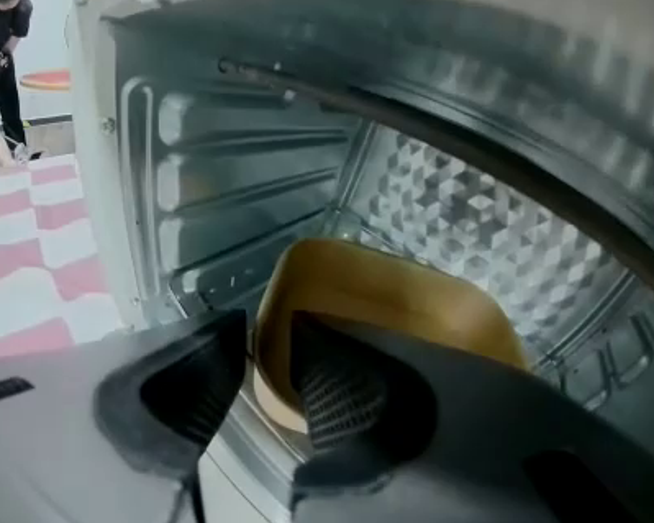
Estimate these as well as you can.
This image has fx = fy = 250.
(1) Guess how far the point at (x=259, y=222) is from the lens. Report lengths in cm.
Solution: 20.4 centimeters from the camera.
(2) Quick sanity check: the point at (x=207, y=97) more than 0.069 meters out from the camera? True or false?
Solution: True
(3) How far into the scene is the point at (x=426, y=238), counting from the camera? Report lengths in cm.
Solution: The depth is 26.1 centimeters.
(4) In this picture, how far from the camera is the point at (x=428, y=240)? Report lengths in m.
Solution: About 0.261 meters.
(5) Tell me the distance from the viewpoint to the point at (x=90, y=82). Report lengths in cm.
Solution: Approximately 5.1 centimeters.
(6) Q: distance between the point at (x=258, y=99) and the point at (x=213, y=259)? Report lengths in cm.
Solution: Just about 12.3 centimeters.
